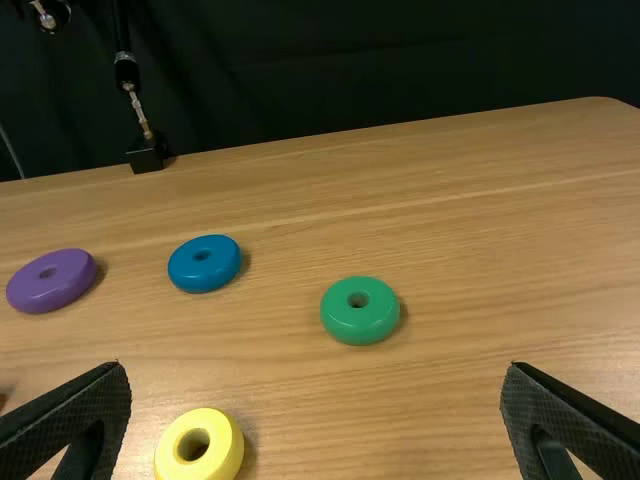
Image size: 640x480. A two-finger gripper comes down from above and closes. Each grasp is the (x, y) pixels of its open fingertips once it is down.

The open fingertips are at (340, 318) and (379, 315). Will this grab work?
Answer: No

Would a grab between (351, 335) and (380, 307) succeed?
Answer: No

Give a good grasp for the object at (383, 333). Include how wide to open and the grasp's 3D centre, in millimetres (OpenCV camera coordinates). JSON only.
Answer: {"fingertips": [[307, 320], [413, 313]], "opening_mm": 79, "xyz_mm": [34, 56, 291]}

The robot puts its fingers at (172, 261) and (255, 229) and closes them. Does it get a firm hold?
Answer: No

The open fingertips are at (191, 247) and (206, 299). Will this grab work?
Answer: Yes

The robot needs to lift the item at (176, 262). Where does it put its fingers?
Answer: [[160, 285], [251, 251]]

